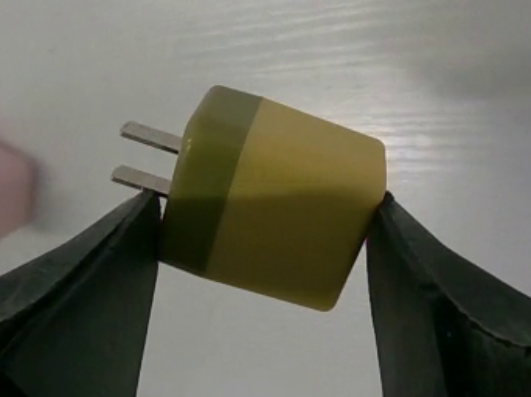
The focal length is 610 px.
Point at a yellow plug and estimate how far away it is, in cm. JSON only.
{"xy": [277, 188], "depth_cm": 13.0}
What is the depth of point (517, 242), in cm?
22.0
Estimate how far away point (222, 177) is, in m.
0.131
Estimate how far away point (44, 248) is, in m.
0.329
